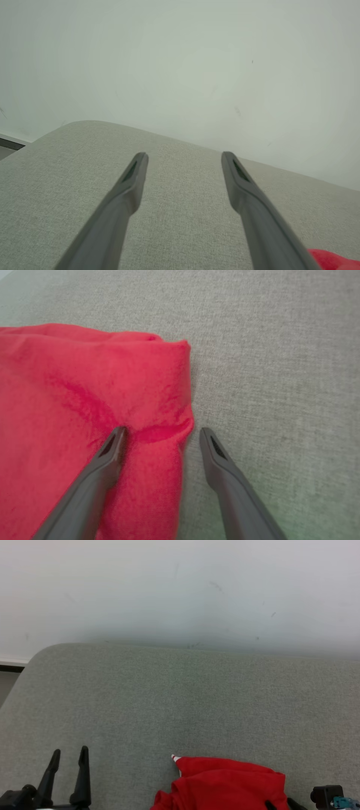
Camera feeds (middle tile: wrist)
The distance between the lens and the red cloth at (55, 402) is 115 mm.
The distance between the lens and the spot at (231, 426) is 95 mm.
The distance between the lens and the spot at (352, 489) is 75 mm.
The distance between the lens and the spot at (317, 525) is 73 mm.
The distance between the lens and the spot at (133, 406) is 100 mm.
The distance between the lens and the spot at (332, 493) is 76 mm.
